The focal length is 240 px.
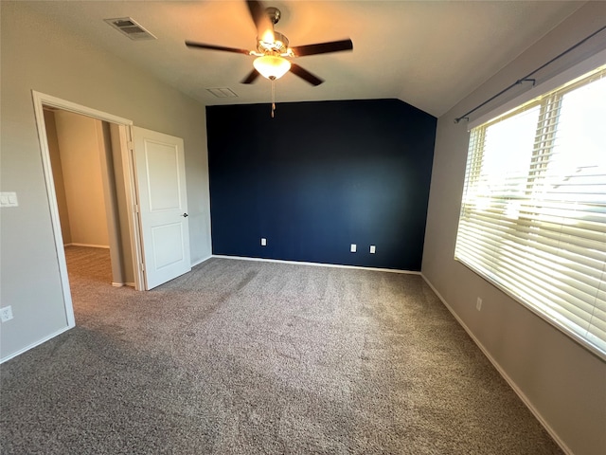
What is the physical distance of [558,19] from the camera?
149 cm

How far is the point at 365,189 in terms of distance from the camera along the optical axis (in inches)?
153

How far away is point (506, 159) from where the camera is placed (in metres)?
2.02

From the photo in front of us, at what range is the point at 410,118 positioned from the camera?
362cm

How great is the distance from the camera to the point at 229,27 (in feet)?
6.67

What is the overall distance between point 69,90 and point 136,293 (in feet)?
7.24

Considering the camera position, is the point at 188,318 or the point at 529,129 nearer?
the point at 529,129

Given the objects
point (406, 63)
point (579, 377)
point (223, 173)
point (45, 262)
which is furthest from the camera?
point (223, 173)

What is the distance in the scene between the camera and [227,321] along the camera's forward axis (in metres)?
2.47

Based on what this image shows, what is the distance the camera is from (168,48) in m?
2.39

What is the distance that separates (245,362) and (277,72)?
7.48 ft

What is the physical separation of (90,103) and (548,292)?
3997 millimetres

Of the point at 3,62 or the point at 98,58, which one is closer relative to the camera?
the point at 3,62

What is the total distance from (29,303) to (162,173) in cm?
184

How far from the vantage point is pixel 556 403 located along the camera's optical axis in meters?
1.38

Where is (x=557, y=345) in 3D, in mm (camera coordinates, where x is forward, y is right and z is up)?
(1410, 1477, -685)

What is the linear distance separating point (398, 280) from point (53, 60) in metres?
4.46

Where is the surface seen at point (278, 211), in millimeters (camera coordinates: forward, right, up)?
(4254, -423, 274)

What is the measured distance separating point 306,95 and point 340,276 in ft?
9.08

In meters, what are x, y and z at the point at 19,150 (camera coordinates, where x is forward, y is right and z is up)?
(1.86, -2.17, 0.59)

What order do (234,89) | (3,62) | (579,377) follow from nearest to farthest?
(579,377)
(3,62)
(234,89)

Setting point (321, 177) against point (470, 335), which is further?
point (321, 177)

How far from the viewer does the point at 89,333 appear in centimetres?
222
